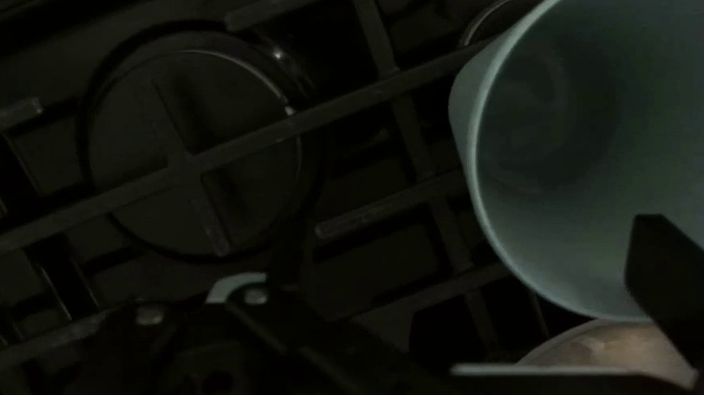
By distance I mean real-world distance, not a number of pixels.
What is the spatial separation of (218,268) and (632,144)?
22.1 cm

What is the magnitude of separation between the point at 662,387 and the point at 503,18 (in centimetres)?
23.9

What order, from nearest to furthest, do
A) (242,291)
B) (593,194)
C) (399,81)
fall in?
1. (242,291)
2. (593,194)
3. (399,81)

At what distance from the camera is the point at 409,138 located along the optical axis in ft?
0.90

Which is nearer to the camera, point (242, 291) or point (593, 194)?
point (242, 291)

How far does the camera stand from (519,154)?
0.28 meters

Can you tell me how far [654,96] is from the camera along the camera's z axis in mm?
199

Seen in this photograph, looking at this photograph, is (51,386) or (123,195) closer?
(123,195)

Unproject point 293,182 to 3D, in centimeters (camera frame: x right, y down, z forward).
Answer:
(-3.1, -0.8, 31.5)

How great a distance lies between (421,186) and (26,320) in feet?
0.74

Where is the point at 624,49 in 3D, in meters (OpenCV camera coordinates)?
(0.094, -0.051, 0.202)

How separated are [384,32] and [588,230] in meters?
0.12

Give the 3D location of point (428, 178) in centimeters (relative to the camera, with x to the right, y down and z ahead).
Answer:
(3.6, -0.9, 28.0)

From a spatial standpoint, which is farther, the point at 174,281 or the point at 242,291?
the point at 174,281

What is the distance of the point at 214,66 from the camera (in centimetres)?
30.1

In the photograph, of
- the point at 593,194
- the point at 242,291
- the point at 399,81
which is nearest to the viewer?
the point at 242,291

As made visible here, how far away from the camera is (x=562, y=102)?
26.5 cm

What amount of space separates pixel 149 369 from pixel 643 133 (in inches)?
7.26

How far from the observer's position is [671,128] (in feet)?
0.63

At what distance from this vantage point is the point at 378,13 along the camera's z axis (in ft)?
0.85

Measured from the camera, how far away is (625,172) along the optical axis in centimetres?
21.3

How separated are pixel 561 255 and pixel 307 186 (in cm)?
16.6

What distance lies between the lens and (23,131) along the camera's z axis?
1.028 ft
